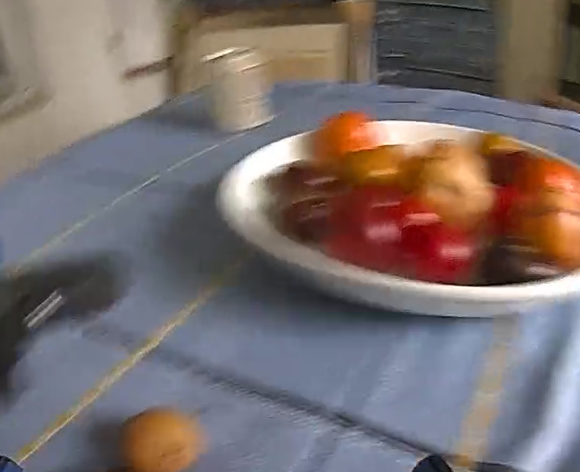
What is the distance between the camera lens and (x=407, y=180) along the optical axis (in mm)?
293

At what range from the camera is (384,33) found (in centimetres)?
136.8

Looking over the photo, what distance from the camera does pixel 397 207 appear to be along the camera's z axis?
0.26 m

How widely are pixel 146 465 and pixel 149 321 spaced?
4.18 inches

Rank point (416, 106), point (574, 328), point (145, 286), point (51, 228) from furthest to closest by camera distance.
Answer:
point (416, 106)
point (51, 228)
point (145, 286)
point (574, 328)

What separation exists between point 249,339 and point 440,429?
100 millimetres

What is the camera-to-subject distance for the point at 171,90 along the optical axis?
1.69 meters

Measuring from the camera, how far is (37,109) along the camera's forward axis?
1278mm

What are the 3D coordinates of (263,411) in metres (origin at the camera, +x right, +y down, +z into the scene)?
(-0.010, 0.071, 0.193)

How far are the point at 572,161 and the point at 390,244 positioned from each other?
1.021 ft

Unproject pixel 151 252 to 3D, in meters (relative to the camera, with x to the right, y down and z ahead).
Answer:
(-0.091, 0.009, 0.316)

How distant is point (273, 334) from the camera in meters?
0.23

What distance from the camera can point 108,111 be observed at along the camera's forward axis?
58.81 inches

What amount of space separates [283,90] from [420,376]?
570mm

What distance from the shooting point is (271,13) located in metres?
1.46

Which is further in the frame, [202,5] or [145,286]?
[202,5]

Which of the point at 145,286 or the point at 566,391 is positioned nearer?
the point at 566,391

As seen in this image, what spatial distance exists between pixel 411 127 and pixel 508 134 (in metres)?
0.16

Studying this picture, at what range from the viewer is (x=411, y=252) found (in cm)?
24.2

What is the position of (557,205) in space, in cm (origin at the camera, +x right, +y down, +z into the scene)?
(14.2, -2.2, 23.6)

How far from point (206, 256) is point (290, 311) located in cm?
8.0

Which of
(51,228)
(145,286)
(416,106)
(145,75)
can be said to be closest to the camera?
(145,286)

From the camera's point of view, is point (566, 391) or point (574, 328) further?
point (574, 328)
